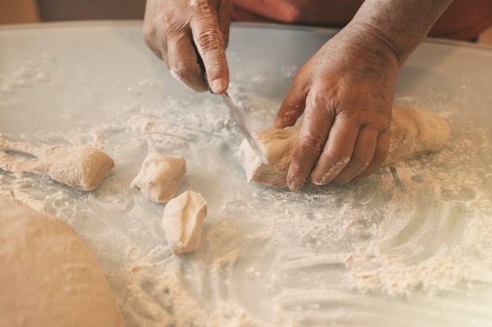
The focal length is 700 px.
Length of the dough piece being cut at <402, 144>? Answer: 21.2cm
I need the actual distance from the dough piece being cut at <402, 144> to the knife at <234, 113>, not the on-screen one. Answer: 17.1cm
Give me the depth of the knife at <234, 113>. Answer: 69.2cm
